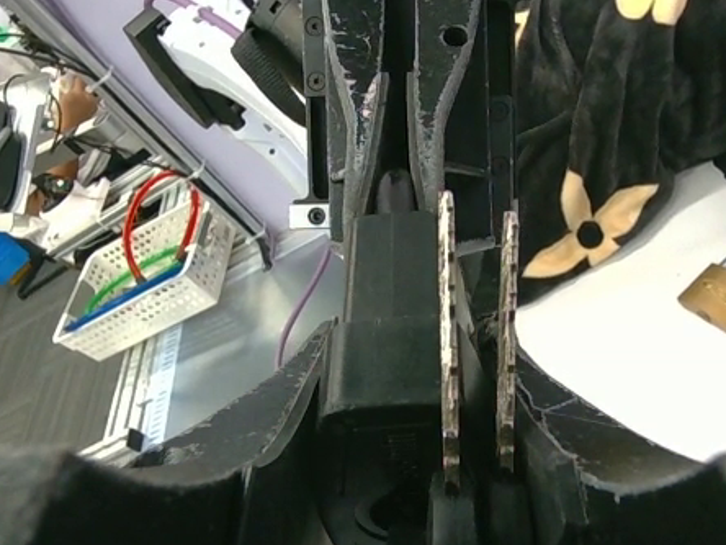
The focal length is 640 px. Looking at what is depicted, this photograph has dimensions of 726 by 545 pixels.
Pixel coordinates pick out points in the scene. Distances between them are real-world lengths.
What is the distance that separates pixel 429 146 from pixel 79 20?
0.771 metres

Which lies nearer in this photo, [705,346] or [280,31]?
[280,31]

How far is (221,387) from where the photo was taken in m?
0.895

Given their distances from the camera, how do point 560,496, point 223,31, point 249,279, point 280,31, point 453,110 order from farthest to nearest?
point 249,279
point 223,31
point 280,31
point 453,110
point 560,496

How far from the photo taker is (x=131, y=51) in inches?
32.21

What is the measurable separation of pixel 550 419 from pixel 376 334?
0.033 meters

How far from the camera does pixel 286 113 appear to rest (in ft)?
1.282

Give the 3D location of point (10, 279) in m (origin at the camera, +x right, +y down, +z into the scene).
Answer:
(-1.982, 0.035, 3.781)

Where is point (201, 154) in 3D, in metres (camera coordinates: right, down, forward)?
(-0.228, -0.168, 0.931)

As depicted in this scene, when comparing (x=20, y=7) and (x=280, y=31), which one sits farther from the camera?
(x=20, y=7)

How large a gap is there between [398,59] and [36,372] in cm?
317.7

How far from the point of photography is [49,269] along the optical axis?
3611 mm

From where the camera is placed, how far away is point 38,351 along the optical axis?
3.081 m

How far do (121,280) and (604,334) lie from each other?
868 millimetres

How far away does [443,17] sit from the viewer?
18.1cm

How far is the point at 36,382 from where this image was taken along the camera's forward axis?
2.912 meters

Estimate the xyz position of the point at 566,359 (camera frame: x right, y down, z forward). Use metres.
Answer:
(0.204, 0.087, 0.625)

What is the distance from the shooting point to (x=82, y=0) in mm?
774

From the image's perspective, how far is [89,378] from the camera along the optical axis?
8.740 ft

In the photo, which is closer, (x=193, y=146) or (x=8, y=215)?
(x=8, y=215)

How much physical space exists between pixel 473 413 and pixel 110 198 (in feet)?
4.983

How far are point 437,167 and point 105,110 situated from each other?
80.8cm

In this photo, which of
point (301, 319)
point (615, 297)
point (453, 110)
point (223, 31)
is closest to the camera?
point (453, 110)
